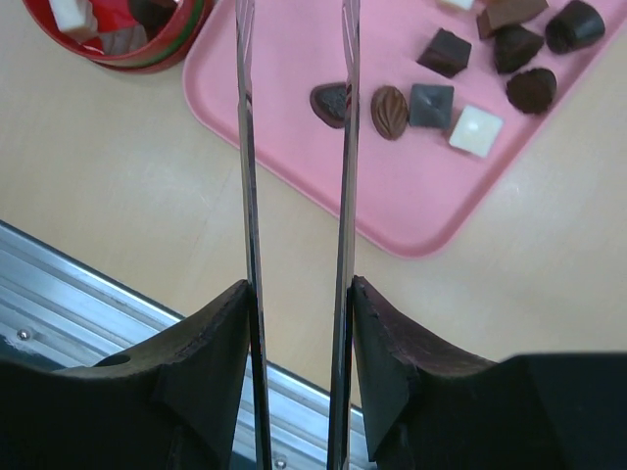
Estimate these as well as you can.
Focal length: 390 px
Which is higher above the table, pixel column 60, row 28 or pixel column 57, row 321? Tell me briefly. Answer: Of pixel column 60, row 28 and pixel column 57, row 321, pixel column 60, row 28 is higher.
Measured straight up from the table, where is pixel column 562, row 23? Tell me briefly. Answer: Relative to the table, the height of pixel column 562, row 23 is 2.0 cm.
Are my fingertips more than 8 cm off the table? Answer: yes
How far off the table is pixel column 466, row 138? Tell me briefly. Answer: Measured up from the table, pixel column 466, row 138 is at 1.7 cm.
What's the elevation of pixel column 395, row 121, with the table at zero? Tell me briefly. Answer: Pixel column 395, row 121 is 1.6 cm above the table.
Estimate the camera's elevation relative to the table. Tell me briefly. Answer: The lens's height over the table is 28.0 cm.
